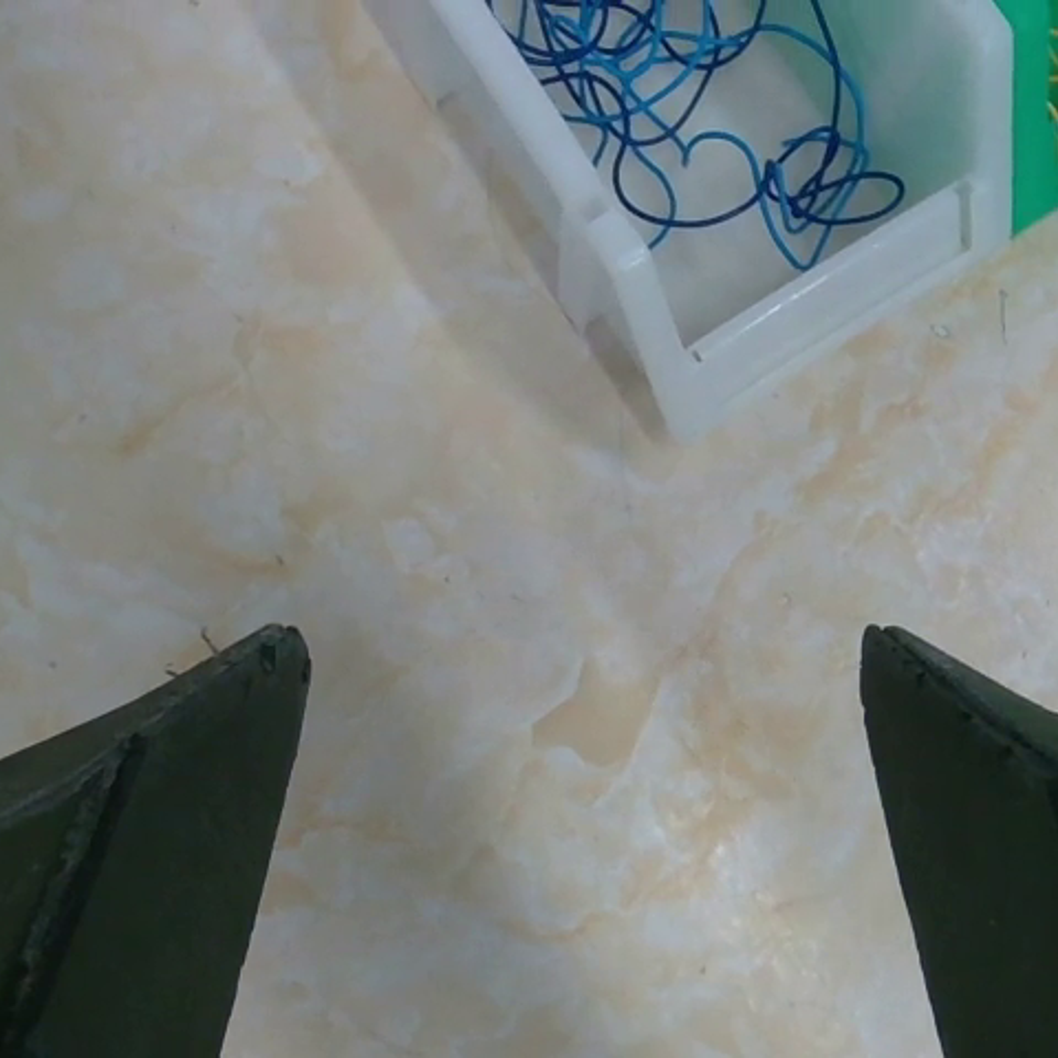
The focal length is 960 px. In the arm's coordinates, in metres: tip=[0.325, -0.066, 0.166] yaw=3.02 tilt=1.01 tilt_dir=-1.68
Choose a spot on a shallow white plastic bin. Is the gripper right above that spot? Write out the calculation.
Shallow white plastic bin: pixel (724, 353)
Going straight down, the gripper lands at: (588, 661)
Error right in the image ~ 0.038 m
Error up in the image ~ 0.083 m
Image right, in the arm's axes = (cos(yaw), sin(yaw)) = (cos(3.02), sin(3.02)) = (-0.993, 0.121)
Image up, in the arm's axes = (-sin(yaw), cos(yaw)) = (-0.121, -0.993)
Move = error right * image right + error up * image up = 0.038 * (-0.993, 0.121) + 0.083 * (-0.121, -0.993) = (-0.048, -0.078) m
Goal = tip + move = (0.325, -0.066) + (-0.048, -0.078) = (0.277, -0.144) m
Length of the move = sqrt((-0.048)**2 + (-0.078)**2) = 0.092 m
Lined up (within 0.02 m)? 0.092 >= 0.02, so no
